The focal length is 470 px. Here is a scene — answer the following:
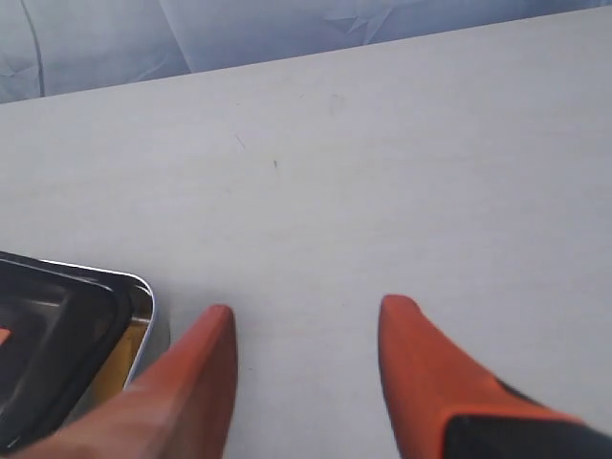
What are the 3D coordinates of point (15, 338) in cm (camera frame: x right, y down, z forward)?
(-23.4, 10.3, 38.5)

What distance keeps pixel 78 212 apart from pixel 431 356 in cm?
50.3

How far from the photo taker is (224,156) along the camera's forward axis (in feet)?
1.750

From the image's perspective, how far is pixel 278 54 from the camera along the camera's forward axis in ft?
2.267

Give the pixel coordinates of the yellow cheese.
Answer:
(118, 359)

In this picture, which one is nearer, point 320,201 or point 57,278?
point 57,278

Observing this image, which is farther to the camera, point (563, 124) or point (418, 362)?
point (563, 124)

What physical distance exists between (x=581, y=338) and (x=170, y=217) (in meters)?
0.384

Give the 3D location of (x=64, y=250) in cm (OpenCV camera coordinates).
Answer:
(-24.5, 4.0, 48.5)

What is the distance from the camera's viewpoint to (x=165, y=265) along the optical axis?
45.6cm

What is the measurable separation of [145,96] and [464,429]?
2.055 ft

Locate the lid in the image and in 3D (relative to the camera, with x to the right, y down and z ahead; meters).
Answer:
[48, 330], at (-0.206, 0.096, 0.383)

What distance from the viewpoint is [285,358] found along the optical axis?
15.19 inches

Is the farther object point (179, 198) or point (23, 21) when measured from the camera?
point (23, 21)

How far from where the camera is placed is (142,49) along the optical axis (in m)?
0.681

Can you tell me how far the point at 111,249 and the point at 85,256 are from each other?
0.086 ft

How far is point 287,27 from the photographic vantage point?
2.147ft

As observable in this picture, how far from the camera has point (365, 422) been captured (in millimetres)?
349

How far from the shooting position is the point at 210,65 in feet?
2.309
